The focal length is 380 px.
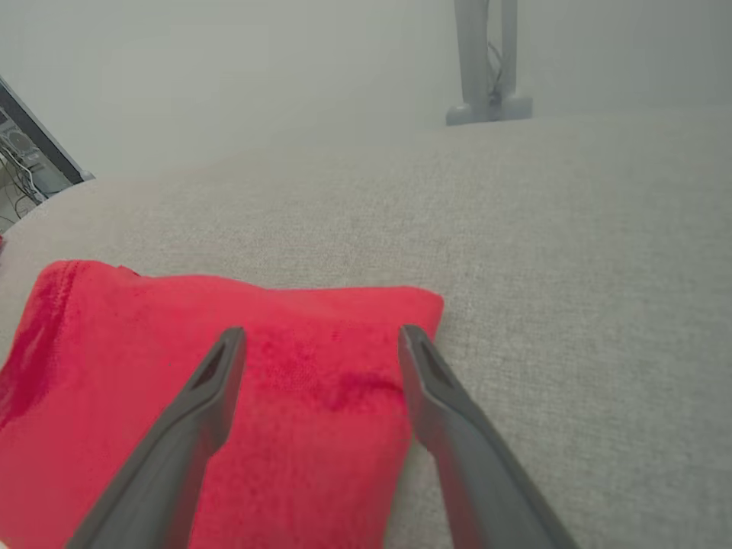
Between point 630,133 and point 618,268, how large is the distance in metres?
0.12

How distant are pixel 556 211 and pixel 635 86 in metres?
0.43

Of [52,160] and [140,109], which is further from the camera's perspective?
[52,160]

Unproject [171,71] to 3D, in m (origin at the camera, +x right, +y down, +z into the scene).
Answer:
(-0.339, -0.357, 0.639)

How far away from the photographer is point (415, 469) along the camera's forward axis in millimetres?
131

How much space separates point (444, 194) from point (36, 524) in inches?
10.16

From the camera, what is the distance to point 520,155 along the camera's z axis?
246 millimetres

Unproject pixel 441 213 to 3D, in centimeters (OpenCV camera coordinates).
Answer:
(4.1, -3.4, 21.9)

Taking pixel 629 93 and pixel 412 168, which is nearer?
pixel 412 168

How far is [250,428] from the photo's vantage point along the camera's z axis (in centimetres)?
13.9

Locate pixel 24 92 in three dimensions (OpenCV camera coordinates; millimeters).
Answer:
(-755, -409, 750)

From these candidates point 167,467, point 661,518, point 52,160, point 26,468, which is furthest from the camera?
point 52,160

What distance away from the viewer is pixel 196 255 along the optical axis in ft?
0.82

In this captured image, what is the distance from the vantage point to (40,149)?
4.314ft

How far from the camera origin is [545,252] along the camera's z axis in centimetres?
18.2

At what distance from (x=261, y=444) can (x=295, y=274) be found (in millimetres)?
99

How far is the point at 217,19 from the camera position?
0.56 meters

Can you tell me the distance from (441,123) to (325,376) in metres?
0.54

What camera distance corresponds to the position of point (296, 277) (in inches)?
8.17

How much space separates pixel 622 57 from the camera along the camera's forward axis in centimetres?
48.9

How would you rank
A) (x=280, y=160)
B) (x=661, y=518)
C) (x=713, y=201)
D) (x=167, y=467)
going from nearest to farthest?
(x=167, y=467)
(x=661, y=518)
(x=713, y=201)
(x=280, y=160)

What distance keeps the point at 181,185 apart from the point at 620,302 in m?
0.36

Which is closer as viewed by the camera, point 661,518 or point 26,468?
point 661,518
